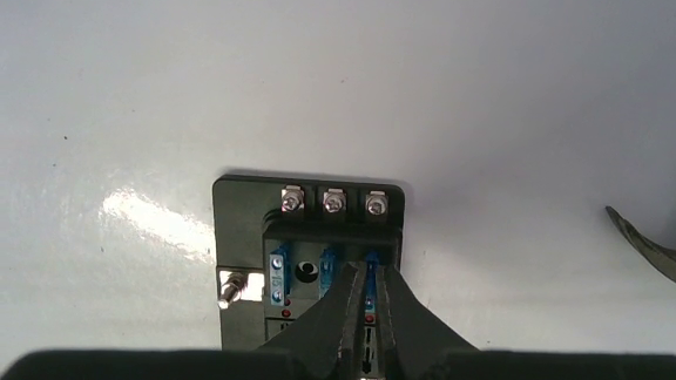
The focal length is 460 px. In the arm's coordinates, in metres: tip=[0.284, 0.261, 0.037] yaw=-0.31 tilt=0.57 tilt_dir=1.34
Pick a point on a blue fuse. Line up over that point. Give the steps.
Blue fuse: pixel (326, 264)
Where the gripper would land: (367, 243)
Gap right in the image ≈ -0.011 m
Gap up in the image ≈ 0.002 m
Image right, in the arm's axes = (cos(yaw), sin(yaw)) = (cos(-0.31), sin(-0.31)) = (0.952, -0.305)
Image up, in the arm's axes = (-sin(yaw), cos(yaw)) = (0.305, 0.952)
Move = gap right × image right + gap up × image up = -0.011 × (0.952, -0.305) + 0.002 × (0.305, 0.952) = (-0.010, 0.005) m
New position = tip + move = (0.284, 0.261) + (-0.010, 0.005) = (0.274, 0.266) m
Length of the move = √((-0.010)² + 0.005²) = 0.011 m
Lined up to begin with (within 0.02 m)? 0.011 < 0.02, so yes
